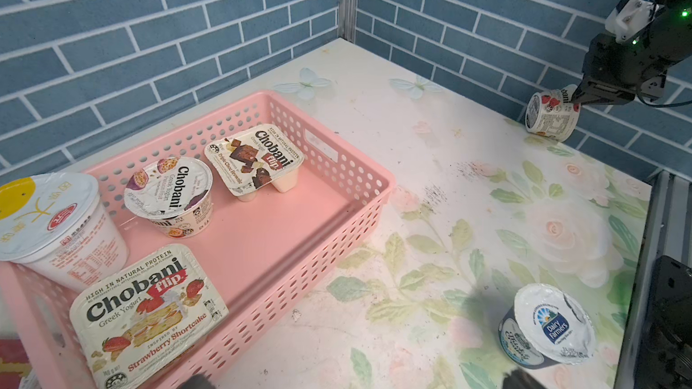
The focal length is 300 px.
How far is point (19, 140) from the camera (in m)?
0.41
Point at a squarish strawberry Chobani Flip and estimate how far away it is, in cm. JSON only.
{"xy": [140, 316], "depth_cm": 27.8}
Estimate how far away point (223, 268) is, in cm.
35.6
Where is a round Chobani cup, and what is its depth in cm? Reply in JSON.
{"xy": [167, 190], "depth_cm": 35.0}
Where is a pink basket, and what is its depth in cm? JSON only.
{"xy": [290, 233], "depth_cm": 39.2}
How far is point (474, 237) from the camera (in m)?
0.42
